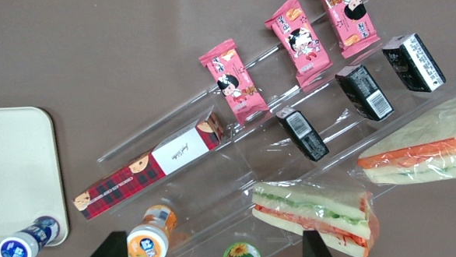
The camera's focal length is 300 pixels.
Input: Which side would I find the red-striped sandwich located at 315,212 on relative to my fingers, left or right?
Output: Right, as far as I can tell.
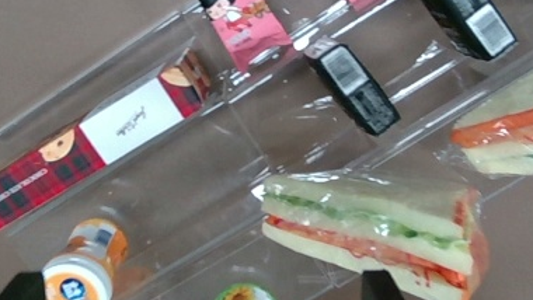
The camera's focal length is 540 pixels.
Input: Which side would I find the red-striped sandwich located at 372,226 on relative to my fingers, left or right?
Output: Right, as far as I can tell.
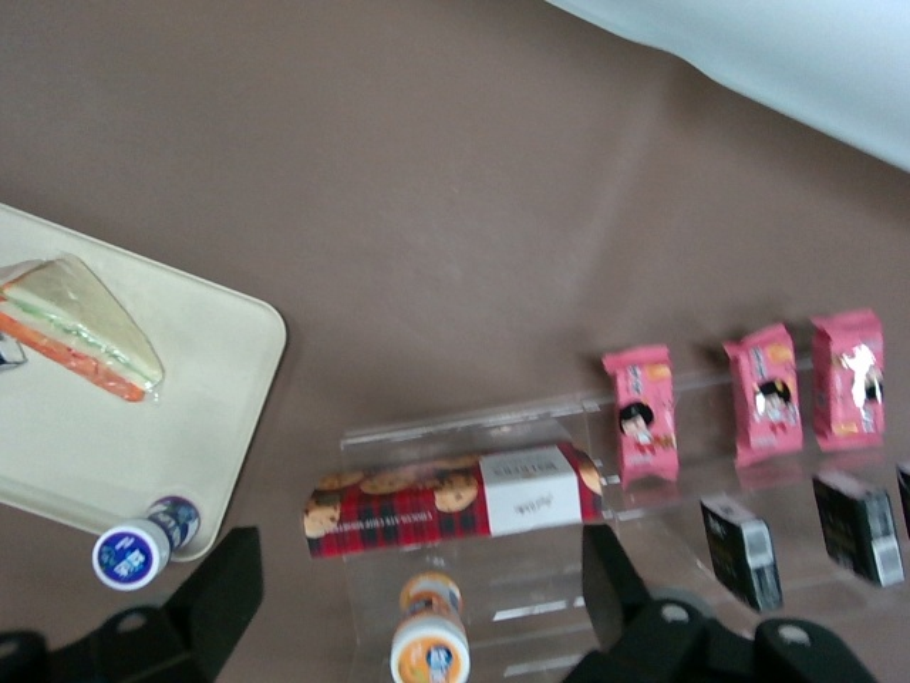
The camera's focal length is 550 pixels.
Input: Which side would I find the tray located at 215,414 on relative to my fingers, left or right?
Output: Left, as far as I can tell.
